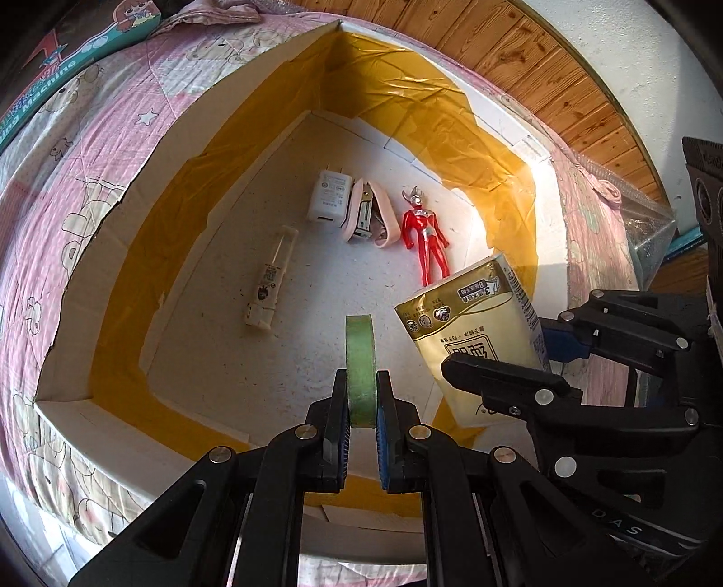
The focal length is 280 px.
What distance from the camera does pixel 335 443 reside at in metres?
0.075

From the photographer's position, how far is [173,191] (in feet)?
0.358

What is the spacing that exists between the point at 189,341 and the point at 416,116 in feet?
0.885

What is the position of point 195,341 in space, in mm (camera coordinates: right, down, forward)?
(-118, 25, 172)

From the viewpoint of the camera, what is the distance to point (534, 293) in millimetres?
165

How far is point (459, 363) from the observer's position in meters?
0.106

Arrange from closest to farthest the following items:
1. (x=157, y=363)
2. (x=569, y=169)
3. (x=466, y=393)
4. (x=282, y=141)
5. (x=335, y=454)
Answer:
1. (x=335, y=454)
2. (x=466, y=393)
3. (x=157, y=363)
4. (x=282, y=141)
5. (x=569, y=169)

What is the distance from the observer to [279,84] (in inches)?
5.54

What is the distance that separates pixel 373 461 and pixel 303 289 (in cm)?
14.8

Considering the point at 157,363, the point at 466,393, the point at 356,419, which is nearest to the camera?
the point at 356,419

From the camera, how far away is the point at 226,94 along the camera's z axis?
0.324ft

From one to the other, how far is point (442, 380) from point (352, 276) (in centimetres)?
12.4

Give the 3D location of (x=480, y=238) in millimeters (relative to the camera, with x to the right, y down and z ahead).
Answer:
(130, -74, 279)

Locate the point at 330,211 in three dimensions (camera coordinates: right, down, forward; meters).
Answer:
(-0.024, -0.073, 0.206)

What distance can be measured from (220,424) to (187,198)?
5.94 inches

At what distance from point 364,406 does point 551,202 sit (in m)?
0.207

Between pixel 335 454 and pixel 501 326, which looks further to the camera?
pixel 501 326

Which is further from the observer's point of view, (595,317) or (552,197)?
(552,197)

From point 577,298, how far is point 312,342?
41.9 cm

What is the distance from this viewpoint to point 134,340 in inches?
4.92

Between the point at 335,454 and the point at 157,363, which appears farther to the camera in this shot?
the point at 157,363

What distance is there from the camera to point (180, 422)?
132 mm

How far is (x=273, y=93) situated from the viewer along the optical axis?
5.60 inches
